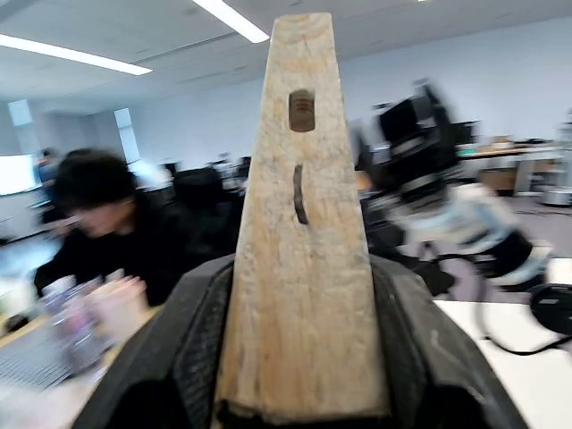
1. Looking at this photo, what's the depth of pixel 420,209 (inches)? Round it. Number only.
11
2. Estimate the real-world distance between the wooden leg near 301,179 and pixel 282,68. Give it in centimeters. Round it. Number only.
6
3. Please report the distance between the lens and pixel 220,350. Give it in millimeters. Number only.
68
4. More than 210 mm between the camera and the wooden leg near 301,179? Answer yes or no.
no
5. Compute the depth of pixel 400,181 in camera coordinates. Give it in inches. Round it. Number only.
10
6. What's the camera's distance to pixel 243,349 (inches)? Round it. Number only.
3
